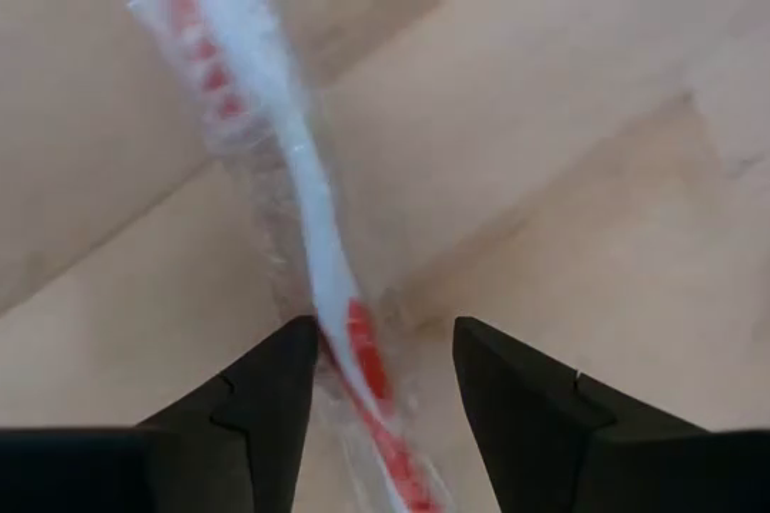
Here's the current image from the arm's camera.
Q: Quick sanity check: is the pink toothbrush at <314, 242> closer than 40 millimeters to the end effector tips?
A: yes
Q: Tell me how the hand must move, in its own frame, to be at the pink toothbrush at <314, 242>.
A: 17 millimeters to the left, 23 millimeters up, 5 millimeters forward
